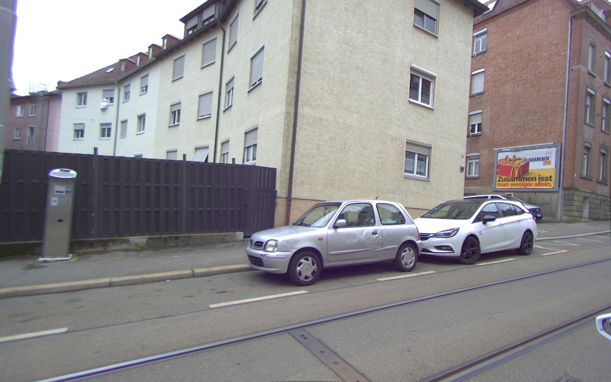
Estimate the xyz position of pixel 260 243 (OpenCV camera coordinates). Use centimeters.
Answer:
(-80, 80, 523)

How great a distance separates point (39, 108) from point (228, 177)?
45.0 meters

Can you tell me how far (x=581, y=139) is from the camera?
65.1 ft

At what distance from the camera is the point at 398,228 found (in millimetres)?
6268

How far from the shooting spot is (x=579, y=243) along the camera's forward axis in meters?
10.0

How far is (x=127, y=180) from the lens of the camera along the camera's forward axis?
7.31 metres

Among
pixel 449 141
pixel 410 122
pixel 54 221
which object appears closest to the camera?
pixel 54 221

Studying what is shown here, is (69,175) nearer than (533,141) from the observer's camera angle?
Yes

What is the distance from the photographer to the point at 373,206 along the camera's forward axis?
6205 millimetres

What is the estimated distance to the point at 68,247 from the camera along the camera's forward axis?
21.8 ft

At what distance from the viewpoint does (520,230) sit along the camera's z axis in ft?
28.0

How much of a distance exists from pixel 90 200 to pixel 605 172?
2967 cm

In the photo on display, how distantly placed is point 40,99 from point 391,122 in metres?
46.8

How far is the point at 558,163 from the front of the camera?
19.6m

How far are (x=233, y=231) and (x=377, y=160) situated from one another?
560cm

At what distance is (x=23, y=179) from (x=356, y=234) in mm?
6779

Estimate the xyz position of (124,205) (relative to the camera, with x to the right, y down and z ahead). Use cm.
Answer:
(-427, 27, 730)

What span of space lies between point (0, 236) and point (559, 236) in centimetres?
1716

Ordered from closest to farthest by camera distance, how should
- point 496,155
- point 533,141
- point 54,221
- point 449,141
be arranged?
point 54,221 → point 449,141 → point 533,141 → point 496,155

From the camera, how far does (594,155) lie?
20.9 m

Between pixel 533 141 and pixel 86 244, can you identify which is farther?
pixel 533 141

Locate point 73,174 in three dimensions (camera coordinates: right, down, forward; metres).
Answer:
(-4.98, -0.38, 6.64)

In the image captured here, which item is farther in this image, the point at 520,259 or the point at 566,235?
the point at 566,235
